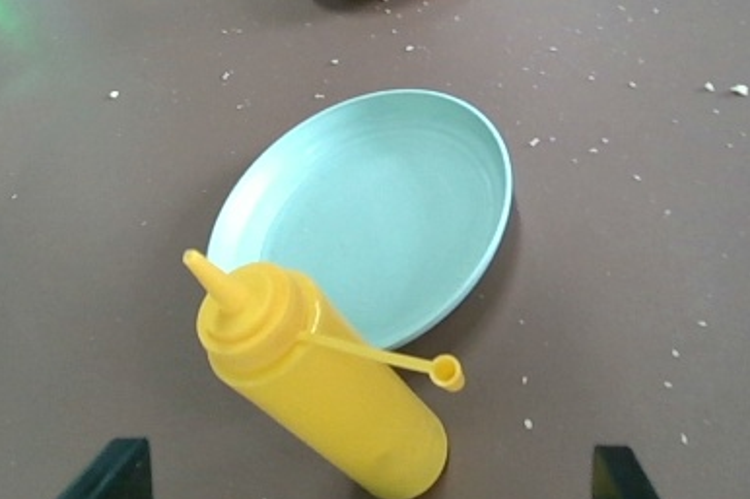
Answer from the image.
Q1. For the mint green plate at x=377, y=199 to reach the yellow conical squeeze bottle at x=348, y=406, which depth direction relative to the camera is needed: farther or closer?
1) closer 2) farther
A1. 1

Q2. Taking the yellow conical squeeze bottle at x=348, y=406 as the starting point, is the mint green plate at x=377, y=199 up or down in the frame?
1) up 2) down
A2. 1

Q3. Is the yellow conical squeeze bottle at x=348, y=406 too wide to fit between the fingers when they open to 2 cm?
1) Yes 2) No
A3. 1

